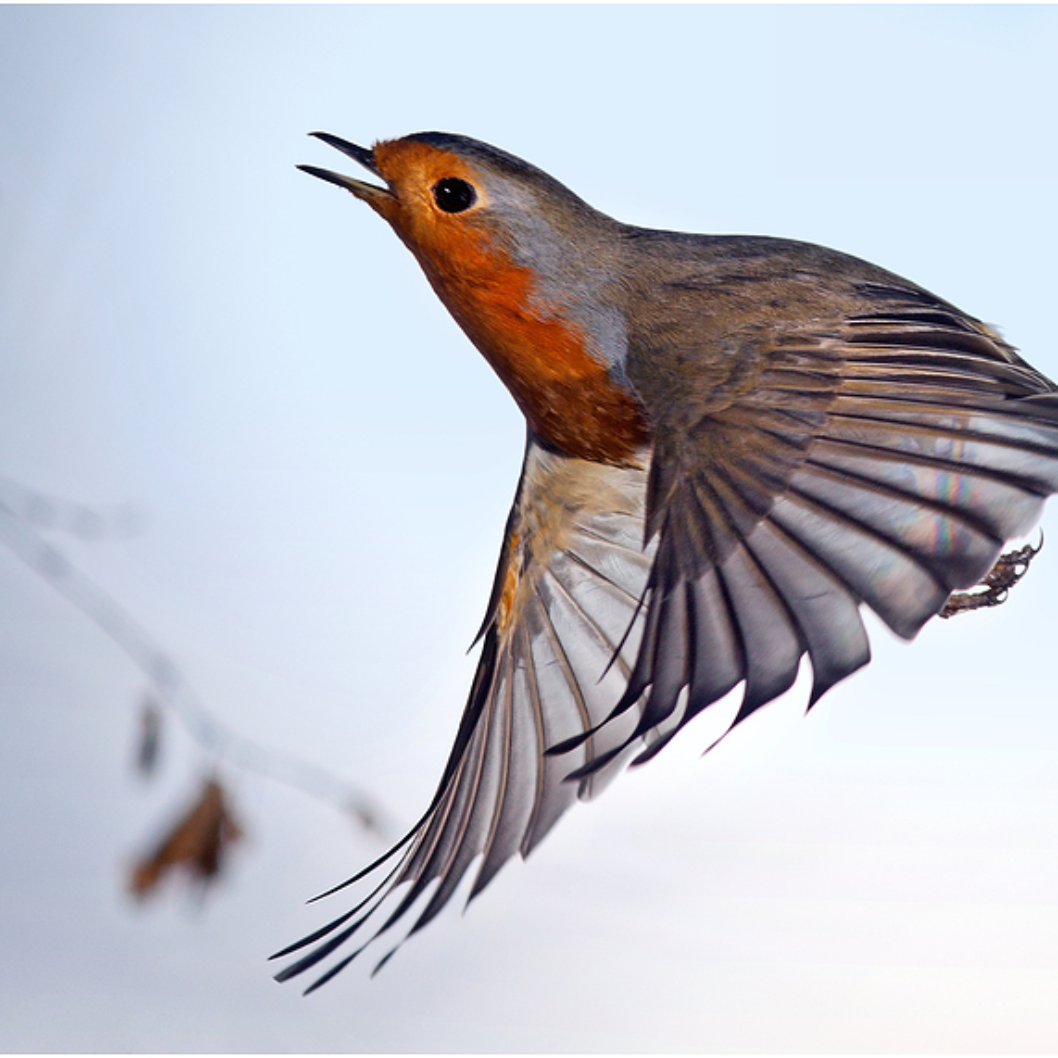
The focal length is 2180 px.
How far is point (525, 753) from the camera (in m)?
0.322
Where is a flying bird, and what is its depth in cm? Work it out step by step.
Location: (701, 488)
Endpoints: (278, 955), (982, 325)
Apparent span = sqrt((982 - 278)^2 + (955 - 325)^2) = 945 px
Physical span: about 12.5 cm
Depth = focal length * physical span / apparent span = 2180 * 12.5 / 945 = 28.8 cm
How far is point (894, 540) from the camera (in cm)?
26.0
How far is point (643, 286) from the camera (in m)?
0.297
